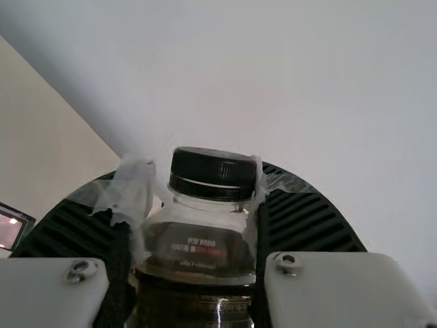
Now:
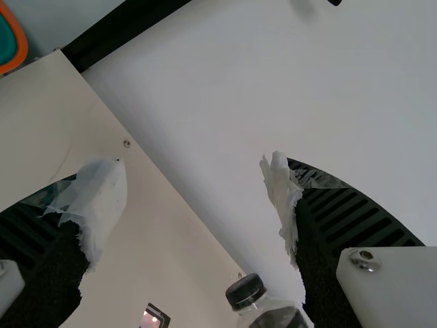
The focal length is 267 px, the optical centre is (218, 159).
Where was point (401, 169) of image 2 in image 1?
[291, 61]
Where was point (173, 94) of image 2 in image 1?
out of view
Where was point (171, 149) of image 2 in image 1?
[20, 13]
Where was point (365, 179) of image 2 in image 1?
[257, 71]
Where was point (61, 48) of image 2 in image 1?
out of view
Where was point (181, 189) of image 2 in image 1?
[48, 76]
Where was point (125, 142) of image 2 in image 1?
out of view
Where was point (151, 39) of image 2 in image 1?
out of view
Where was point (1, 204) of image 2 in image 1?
out of view
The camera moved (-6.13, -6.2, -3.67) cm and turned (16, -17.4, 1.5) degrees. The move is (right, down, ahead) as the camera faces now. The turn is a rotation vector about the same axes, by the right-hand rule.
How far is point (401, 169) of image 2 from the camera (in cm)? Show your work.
In image 1: (291, 61)
Lens distortion: small
With the camera's turn undone = (291, 61) rotated by (-16, 17.4, -1.5) degrees = (379, 129)
Disparity in y = 129 − 169 = -40 px
Pixels from centre = 129 − 159 = -30 px
Depth = (focal length × move down − pixels from centre × move ahead) / disparity = (267 × (-6.2) − (-30) × (-3.67)) / (-40) = (-1655.4 − 110.1) / (-40) = -1765.5 / (-40) = 44.1 cm
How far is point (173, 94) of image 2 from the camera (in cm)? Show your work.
In image 1: out of view, so can't triangulate
Estimated depth ≈ 44.7 cm
